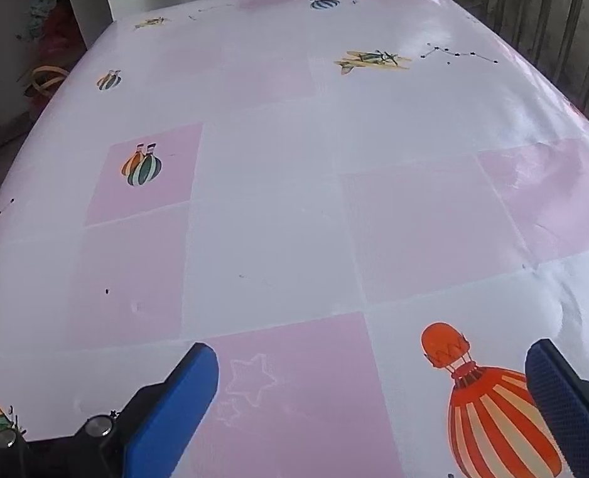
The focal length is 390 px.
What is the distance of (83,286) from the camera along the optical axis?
233 millimetres

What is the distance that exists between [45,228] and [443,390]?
313 millimetres

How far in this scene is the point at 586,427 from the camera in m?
0.06

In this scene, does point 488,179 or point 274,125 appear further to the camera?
point 274,125

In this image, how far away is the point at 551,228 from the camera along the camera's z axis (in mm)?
196

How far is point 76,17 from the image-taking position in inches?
34.49

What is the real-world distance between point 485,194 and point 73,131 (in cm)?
40.6

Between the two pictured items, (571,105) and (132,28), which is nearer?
(571,105)

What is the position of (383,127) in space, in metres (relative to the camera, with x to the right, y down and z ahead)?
(0.065, -0.084, 0.275)

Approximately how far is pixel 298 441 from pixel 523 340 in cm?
11.9

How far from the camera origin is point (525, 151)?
23.7cm

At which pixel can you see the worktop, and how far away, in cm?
[271, 243], 22.7 cm

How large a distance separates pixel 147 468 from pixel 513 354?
0.17m

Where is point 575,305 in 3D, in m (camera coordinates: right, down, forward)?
(0.148, 0.037, 0.163)

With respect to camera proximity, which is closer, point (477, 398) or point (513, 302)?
point (477, 398)

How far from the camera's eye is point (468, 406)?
150 millimetres

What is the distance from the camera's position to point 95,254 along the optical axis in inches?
9.78

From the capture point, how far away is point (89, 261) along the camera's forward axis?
0.804ft
